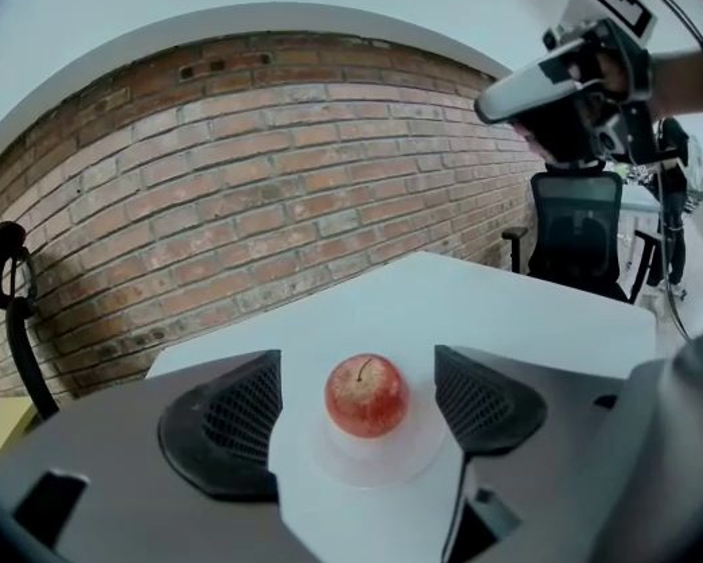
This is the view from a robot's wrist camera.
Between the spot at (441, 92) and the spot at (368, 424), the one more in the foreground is the spot at (368, 424).
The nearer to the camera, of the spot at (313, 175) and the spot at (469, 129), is the spot at (313, 175).
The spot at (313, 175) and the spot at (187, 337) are 19.5 in apart.
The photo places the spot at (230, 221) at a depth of 15.7 in.
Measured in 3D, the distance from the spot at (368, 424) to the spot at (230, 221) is 17.5 in.
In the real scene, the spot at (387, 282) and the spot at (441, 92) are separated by 27.4 in, point to point.
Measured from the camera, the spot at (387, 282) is 19.4 in away.
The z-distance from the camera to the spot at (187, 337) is 16.6 in.
